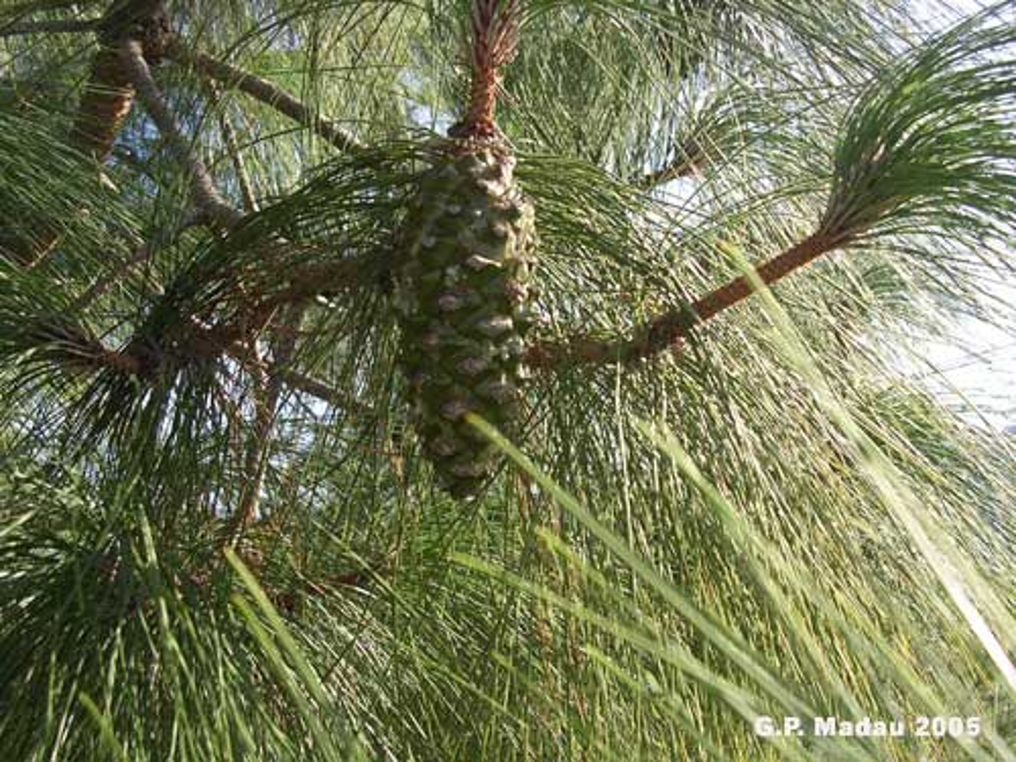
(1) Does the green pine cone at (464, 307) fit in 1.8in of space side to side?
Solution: No
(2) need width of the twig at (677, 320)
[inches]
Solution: 0.6in
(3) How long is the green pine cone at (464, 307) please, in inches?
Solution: 7.7in
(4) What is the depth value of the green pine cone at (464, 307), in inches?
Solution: 43.2in
